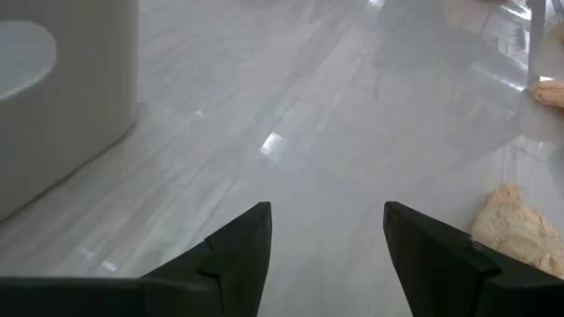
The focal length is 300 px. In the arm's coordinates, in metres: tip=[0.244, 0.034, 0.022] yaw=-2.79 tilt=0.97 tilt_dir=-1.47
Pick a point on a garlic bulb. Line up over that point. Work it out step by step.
Garlic bulb: at (519, 229)
Going straight down, the gripper lands at: (301, 245)
Offset right in the picture ≈ 0.097 m
Offset up in the picture ≈ 0.009 m
Picture right, in the arm's axes = (cos(yaw), sin(yaw)) = (cos(-2.79), sin(-2.79)) = (-0.939, -0.344)
Picture up, in the arm's axes = (-sin(yaw), cos(yaw)) = (0.344, -0.939)
Move = offset right × picture right + offset up × picture up = 0.097 × (-0.939, -0.344) + 0.009 × (0.344, -0.939) = (-0.088, -0.042) m
Goal = tip + move = (0.244, 0.034) + (-0.088, -0.042) = (0.156, -0.008) m
Length of the move = √((-0.088)² + (-0.042)²) = 0.098 m
Lined up before moving (within 0.02 m)? 0.098 ≥ 0.02, so no
